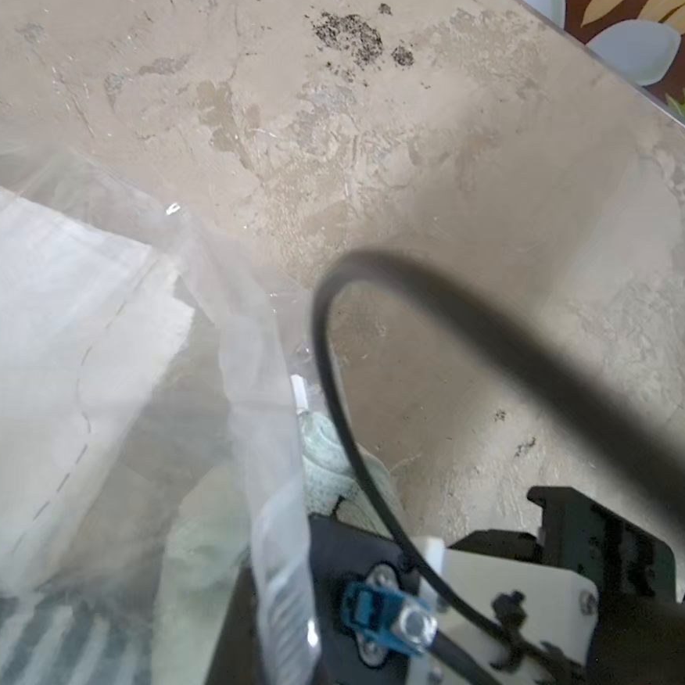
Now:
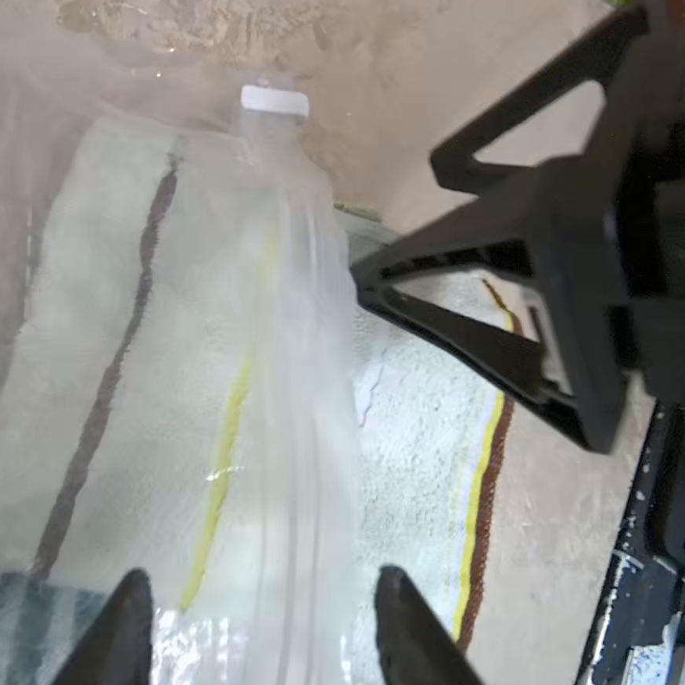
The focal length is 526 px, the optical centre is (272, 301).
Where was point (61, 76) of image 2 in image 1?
[211, 185]
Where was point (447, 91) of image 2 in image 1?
[523, 199]
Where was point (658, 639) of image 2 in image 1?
out of view
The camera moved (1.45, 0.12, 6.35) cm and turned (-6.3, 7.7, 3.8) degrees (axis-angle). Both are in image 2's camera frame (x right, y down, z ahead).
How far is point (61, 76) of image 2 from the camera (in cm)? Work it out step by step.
Match in image 1: (211, 185)
Lens distortion: small, but non-square pixels can throw off triangulation
Depth: about 26.2 cm
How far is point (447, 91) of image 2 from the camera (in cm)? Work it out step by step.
Match in image 1: (523, 199)
Lens distortion: small, but non-square pixels can throw off triangulation
Depth: about 33.1 cm
